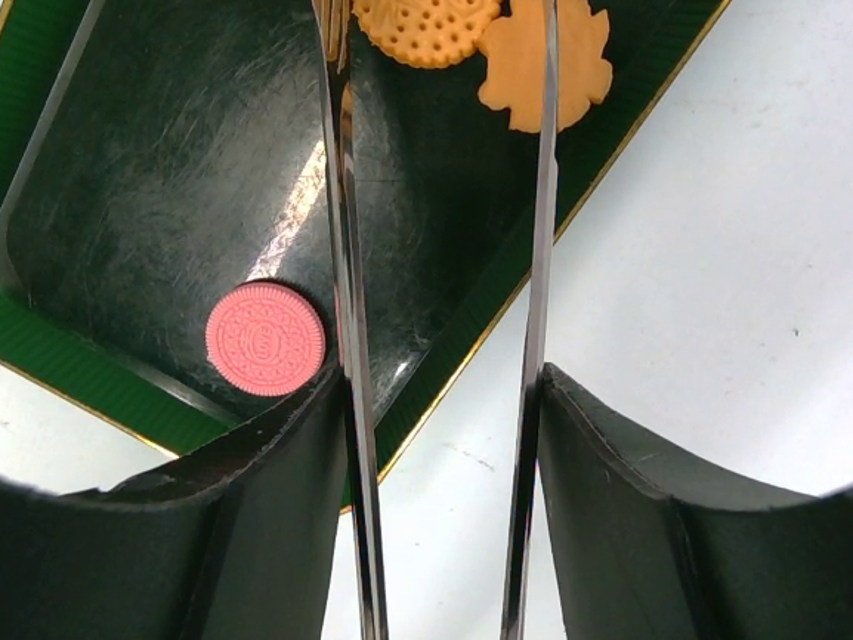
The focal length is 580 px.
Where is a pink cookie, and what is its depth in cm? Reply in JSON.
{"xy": [263, 330], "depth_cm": 21.5}
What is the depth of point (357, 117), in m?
0.20
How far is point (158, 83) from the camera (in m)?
0.20
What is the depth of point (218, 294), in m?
0.22
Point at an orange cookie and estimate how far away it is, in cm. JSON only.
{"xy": [425, 2], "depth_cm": 17.8}
